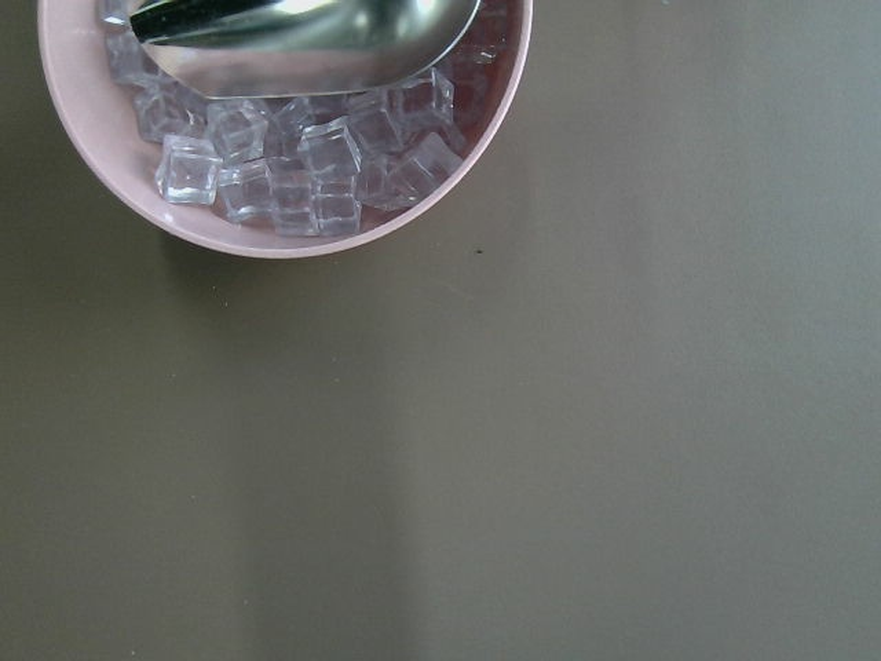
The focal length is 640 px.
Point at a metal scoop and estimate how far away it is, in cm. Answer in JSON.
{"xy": [315, 36], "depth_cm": 25.2}
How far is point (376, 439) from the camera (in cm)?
35.0
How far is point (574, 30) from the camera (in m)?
0.341
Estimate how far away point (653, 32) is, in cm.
33.9
